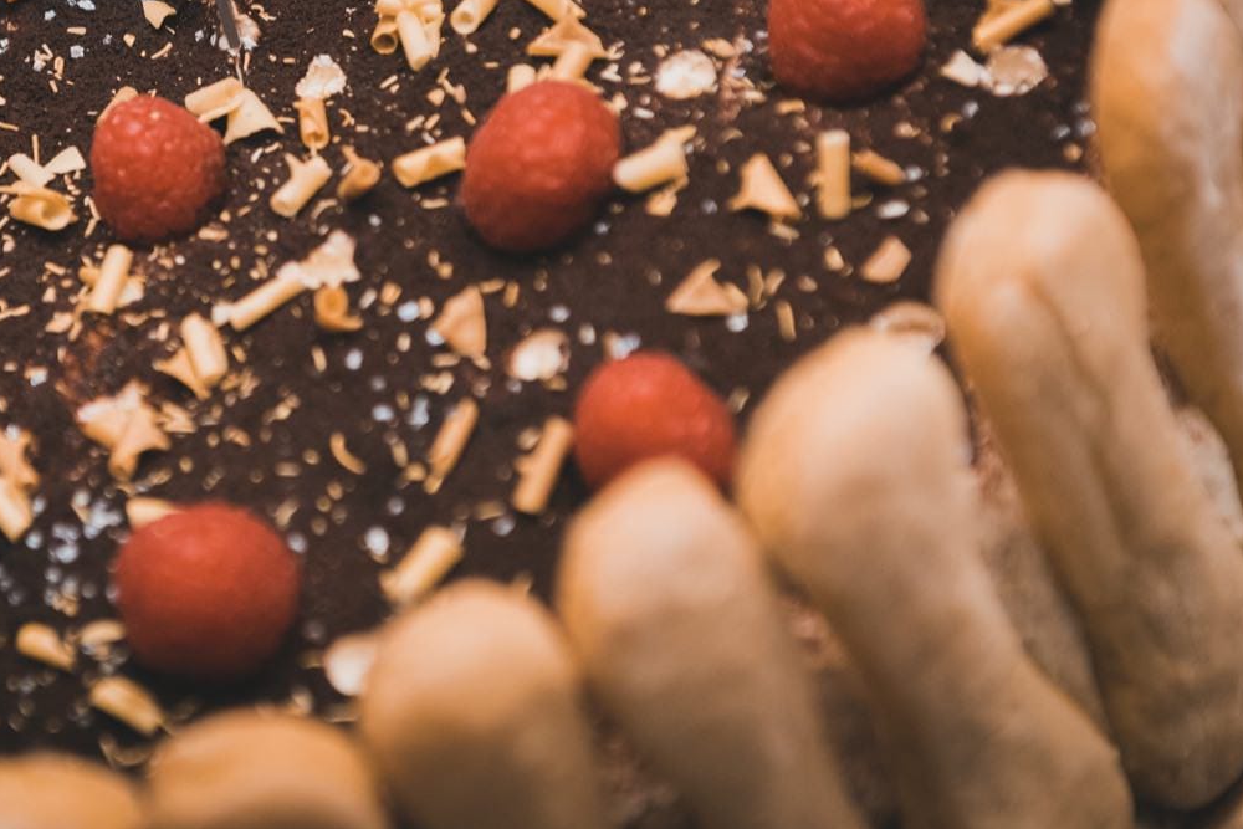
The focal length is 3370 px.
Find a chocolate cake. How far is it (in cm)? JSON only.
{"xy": [35, 83], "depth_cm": 45.2}
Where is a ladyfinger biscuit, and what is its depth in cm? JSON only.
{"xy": [1215, 272], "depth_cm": 37.7}
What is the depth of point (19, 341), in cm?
42.1
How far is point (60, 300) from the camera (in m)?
0.425
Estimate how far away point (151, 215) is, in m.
0.423
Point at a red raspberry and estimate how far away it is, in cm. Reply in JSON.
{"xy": [206, 592], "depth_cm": 37.9}
